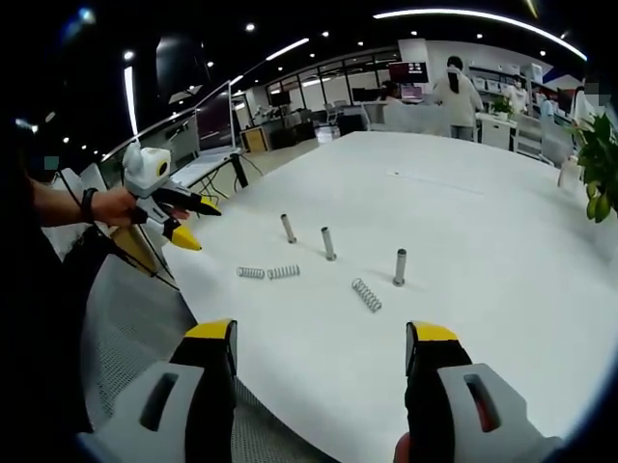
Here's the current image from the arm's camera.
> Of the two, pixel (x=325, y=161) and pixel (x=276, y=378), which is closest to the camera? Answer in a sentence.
Of pixel (x=325, y=161) and pixel (x=276, y=378), the shallower in depth is pixel (x=276, y=378).
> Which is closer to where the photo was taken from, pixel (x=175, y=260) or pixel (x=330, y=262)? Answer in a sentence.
For pixel (x=175, y=260) versus pixel (x=330, y=262), closer to the camera is pixel (x=330, y=262).
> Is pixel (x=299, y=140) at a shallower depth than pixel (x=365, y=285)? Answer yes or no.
No
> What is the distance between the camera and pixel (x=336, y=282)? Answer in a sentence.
From the viewpoint of this photo, pixel (x=336, y=282) is 0.288 m away.
